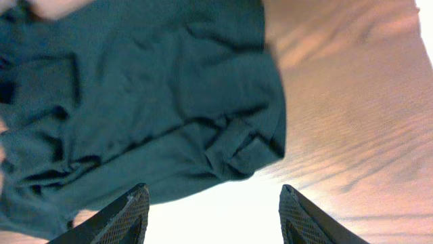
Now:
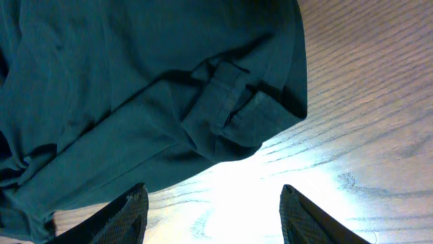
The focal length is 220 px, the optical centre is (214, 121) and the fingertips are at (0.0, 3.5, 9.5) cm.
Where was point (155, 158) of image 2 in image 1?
[178, 175]
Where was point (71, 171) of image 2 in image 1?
[108, 178]
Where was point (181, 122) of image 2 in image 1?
[205, 150]
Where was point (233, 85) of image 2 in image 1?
[241, 132]
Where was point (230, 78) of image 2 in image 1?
[239, 127]
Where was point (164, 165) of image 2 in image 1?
[183, 180]
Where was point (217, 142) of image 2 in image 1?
[226, 167]
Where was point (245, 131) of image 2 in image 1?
[244, 162]
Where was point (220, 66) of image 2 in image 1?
[234, 120]
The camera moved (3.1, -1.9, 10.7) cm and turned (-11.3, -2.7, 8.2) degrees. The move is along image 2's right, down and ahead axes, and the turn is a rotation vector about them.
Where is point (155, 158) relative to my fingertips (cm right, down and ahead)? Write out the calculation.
In image 1: (178, 175)
Lens distortion: small
Without the rotation = (178, 175) rotated by (11.3, 2.7, -8.2) degrees = (194, 134)
Shift in x = 194 - 155 = 39 px
Pixels from centre = 194 - 214 = -20 px
Depth = (focal length × move right - pixels from centre × move ahead) / shift = (220 × 3.1 - (-20) × 10.7) / 39 = (682 - (-214)) / 39 = 896 / 39 = 23.0 cm
Right of the camera = (x - centre x) × depth / focal length = (155 - 214) × 23.0 / 220 = -6.2 cm
Down from the camera = (y - centre y) × depth / focal length = (158 - 121) × 23.0 / 220 = 3.9 cm
Offset = (right, down, depth) - fingertips = (-6.2, 3.9, 23.0) - (0.0, 3.5, 9.5) = (-6.2, 0.4, 13.5) cm
If I closed now, would that point be between the fingertips? no
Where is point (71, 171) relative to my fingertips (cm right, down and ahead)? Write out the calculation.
In image 1: (108, 178)
Lens distortion: small
Without the rotation = (108, 178) rotated by (11.3, 2.7, -8.2) degrees = (130, 146)
Shift in x = 130 - 71 = 59 px
Pixels from centre = 130 - 214 = -84 px
Depth = (focal length × move right - pixels from centre × move ahead) / shift = (220 × 3.1 - (-84) × 10.7) / 59 = (682 - (-898.8)) / 59 = 1580.8 / 59 = 26.8 cm
Right of the camera ≈ -17.6 cm
Down from the camera ≈ 6.2 cm
Offset = (right, down, depth) - fingertips = (-17.6, 6.2, 26.8) - (0.0, 3.5, 9.5) = (-17.6, 2.7, 17.3) cm
If I closed now, would that point be between the fingertips? no
